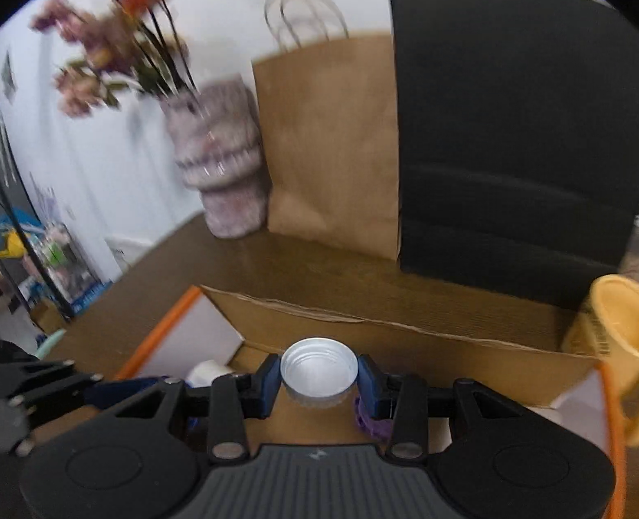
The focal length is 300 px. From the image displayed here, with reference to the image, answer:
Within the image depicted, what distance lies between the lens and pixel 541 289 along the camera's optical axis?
0.848ft

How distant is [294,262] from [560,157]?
323mm

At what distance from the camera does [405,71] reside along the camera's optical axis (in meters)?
0.225

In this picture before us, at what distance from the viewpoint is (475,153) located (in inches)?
9.25

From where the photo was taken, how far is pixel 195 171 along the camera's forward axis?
0.390m

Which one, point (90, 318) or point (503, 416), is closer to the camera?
point (503, 416)

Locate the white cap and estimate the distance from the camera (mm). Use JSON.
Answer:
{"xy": [319, 374], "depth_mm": 126}

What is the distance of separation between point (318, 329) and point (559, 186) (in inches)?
9.73

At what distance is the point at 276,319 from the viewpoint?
0.784ft

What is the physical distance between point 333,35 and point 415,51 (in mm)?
159

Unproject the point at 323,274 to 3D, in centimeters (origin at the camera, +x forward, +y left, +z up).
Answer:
(35.8, -0.4, -1.8)

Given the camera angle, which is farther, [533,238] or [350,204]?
[350,204]

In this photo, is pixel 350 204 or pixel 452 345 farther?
pixel 350 204

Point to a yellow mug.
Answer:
(621, 334)

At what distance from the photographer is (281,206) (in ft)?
1.438

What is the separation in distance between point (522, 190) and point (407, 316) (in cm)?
16.7

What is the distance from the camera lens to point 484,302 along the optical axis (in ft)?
0.933

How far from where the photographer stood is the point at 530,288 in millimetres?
266

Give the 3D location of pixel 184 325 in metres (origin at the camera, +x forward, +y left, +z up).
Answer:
(0.229, 0.111, -0.053)
